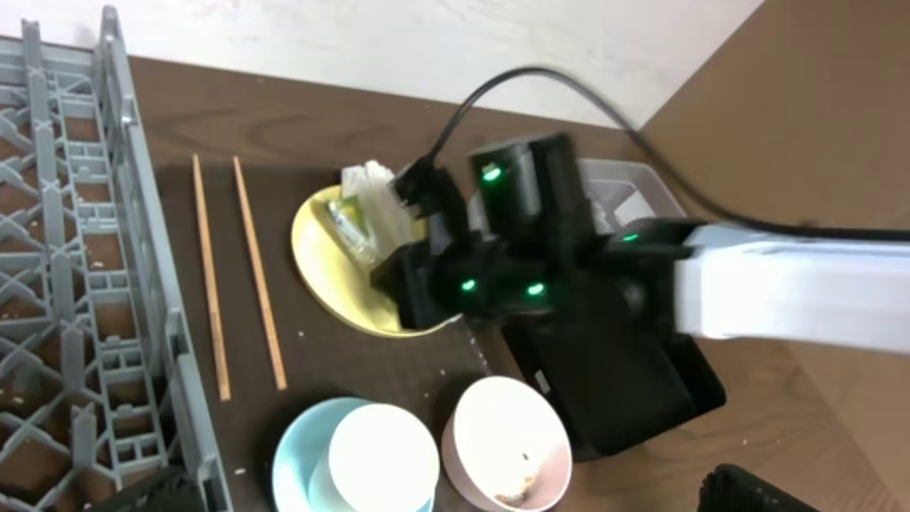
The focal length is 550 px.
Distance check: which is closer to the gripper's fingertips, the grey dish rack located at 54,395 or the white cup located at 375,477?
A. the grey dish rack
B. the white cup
B
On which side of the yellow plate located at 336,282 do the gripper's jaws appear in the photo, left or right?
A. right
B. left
A
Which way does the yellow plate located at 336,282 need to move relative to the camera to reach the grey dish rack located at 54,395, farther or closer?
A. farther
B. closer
B
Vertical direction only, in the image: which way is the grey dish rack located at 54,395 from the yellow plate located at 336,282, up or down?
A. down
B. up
A
